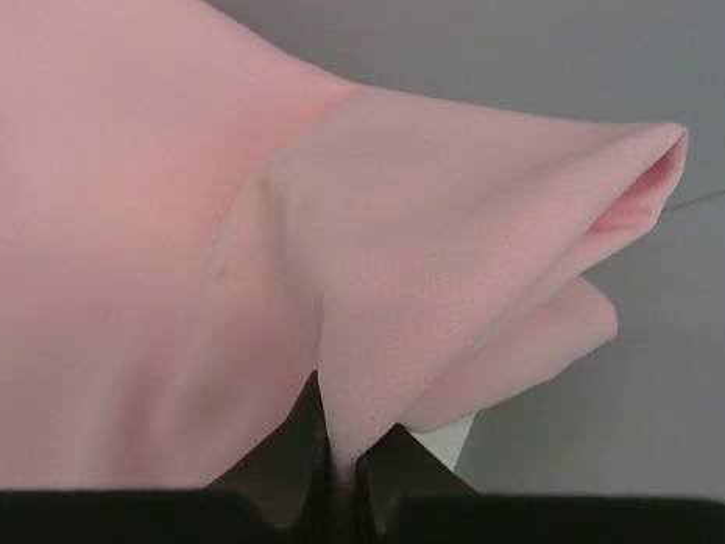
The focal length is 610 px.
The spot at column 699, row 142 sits 22.4 cm from the camera.
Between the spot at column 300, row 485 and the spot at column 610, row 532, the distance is 5.2 cm.
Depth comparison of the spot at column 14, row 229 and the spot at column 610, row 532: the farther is the spot at column 14, row 229.
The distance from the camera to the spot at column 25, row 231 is 19.6 cm.
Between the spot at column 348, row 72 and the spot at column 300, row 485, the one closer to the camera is the spot at column 300, row 485.
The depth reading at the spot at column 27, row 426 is 18.3 cm.
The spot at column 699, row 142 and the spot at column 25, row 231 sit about 23.4 cm from each other.
